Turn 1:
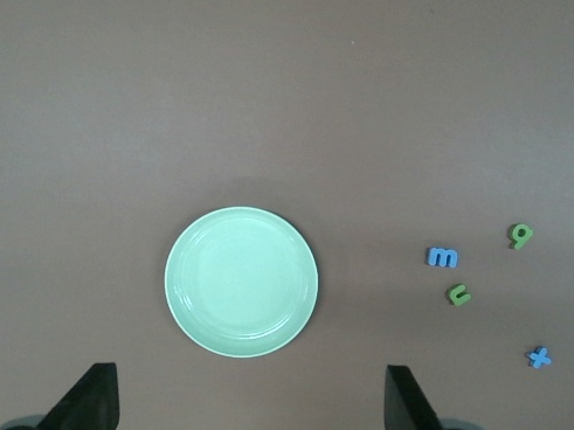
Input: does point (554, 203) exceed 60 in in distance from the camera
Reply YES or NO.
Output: NO
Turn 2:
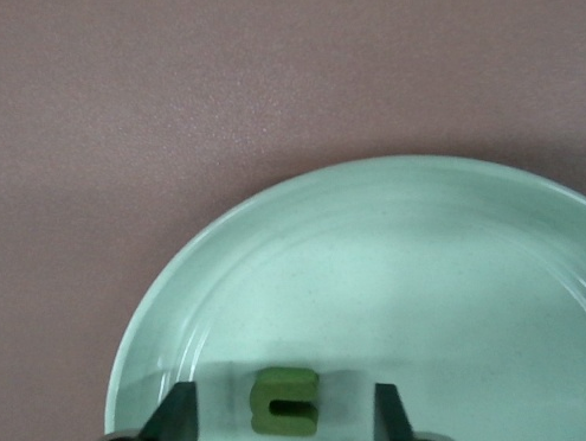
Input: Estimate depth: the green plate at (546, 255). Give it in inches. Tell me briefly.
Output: The depth is 5.7 in.
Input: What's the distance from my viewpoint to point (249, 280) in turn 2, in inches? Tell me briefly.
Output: 6.3 in from the camera.
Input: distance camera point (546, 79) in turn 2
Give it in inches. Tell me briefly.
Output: 5.8 in.
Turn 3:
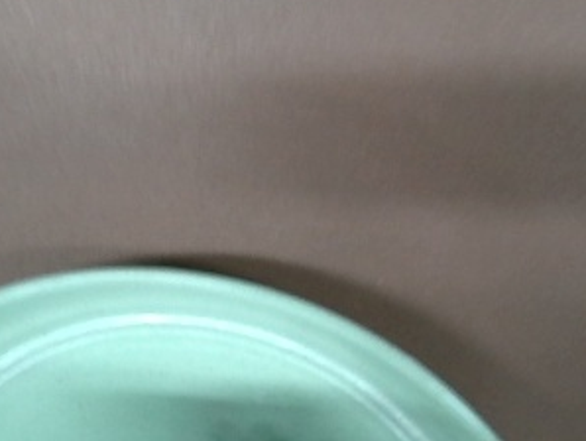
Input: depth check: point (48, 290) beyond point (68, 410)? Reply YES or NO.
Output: NO
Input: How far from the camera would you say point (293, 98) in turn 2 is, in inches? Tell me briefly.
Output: Somewhere near 6.2 in.
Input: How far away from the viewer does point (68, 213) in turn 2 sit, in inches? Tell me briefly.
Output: The depth is 6.8 in.
